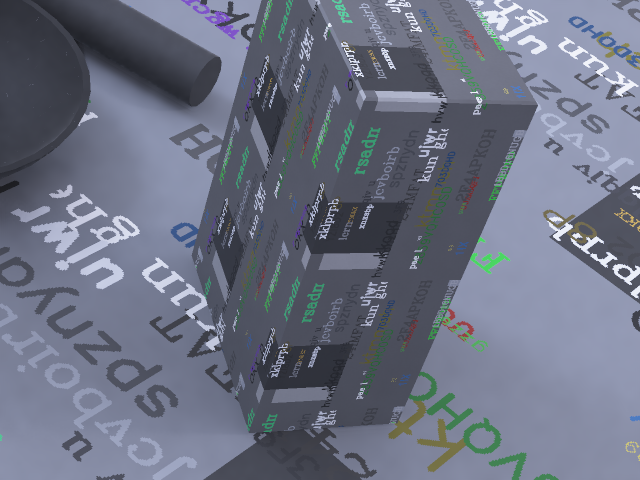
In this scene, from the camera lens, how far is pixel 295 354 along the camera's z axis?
0.501 meters

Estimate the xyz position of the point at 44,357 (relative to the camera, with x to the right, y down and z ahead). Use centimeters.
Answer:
(-9.8, 4.2, 52.7)

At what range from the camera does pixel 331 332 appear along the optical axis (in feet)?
1.635

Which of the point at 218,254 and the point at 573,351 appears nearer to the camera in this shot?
the point at 218,254

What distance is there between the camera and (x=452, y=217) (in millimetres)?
475

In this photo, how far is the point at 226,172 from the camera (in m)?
0.544

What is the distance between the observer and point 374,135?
43.9cm

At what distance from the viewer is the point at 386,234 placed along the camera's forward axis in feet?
1.548

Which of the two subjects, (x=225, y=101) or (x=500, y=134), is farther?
(x=225, y=101)

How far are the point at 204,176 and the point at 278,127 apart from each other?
13.6 centimetres

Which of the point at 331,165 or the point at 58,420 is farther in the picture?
the point at 58,420

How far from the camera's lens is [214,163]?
0.632 m

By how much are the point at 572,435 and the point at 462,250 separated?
0.117 meters

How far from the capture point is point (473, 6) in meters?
0.482

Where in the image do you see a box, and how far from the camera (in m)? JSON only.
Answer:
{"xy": [352, 200], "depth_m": 0.456}

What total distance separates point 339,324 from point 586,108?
11.37 inches

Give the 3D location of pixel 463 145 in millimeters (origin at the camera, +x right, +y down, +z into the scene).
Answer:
(44, -29, 453)

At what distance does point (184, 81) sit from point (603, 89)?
234 mm
